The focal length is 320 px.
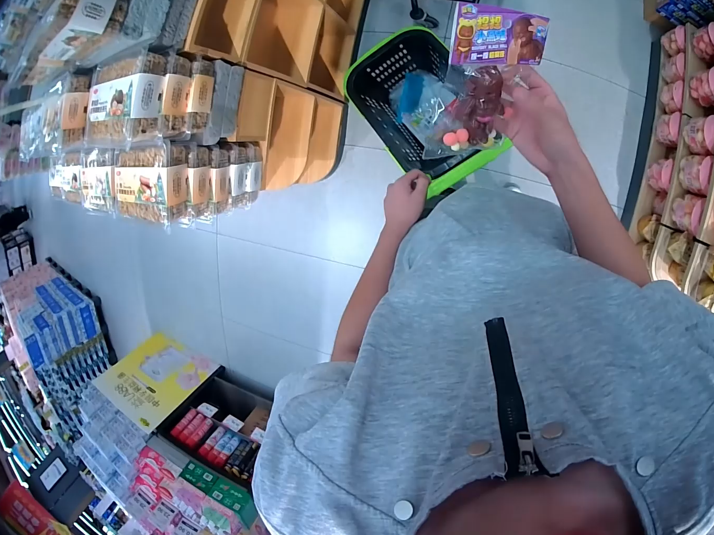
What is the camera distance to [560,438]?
0.146 meters

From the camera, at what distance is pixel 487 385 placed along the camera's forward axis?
0.204 metres

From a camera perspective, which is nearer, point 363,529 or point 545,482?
point 545,482

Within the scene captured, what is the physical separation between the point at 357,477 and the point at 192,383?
2.116 m

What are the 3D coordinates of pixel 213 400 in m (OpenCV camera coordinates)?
(-1.010, 0.880, 1.906)

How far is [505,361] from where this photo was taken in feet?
0.708

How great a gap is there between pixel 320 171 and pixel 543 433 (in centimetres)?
140.1

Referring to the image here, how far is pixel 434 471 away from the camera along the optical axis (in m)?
0.171

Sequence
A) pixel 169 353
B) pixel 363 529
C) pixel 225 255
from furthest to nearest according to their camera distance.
pixel 169 353, pixel 225 255, pixel 363 529

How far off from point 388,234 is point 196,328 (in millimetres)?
2245

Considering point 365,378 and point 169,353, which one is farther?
point 169,353

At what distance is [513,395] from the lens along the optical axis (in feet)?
0.628

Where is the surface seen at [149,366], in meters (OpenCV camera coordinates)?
(-1.582, 0.702, 1.947)

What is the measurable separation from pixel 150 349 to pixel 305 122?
2152 millimetres

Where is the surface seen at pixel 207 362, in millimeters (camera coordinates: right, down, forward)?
(-1150, 691, 2168)

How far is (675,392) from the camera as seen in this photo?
0.414 ft

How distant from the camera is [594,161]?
1.113 m

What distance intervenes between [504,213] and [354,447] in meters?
0.382

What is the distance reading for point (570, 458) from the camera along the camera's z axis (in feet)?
0.407

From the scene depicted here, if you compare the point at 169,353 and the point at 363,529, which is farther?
the point at 169,353

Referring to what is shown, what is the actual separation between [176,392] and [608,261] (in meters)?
2.258

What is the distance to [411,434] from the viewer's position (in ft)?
0.671

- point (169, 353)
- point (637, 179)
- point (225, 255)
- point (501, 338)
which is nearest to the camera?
point (501, 338)
